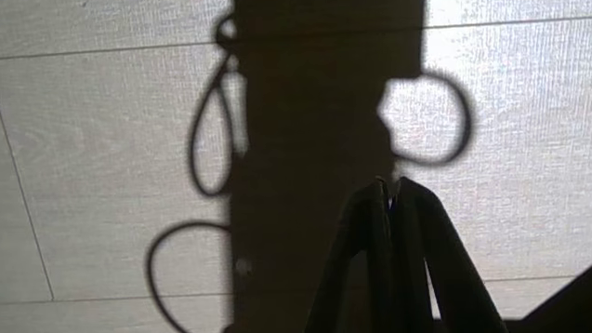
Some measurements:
Operator: Camera-to-spot at (150, 74) range?
Robot: Depth: 44.3 cm.
Operator: Need depth of the spot at (64, 323) from the camera.
Robot: About 51.6 cm from the camera.
Operator: Calculate the distance from the spot at (528, 264) to the spot at (401, 127).
Robot: They're about 15.0 cm apart.
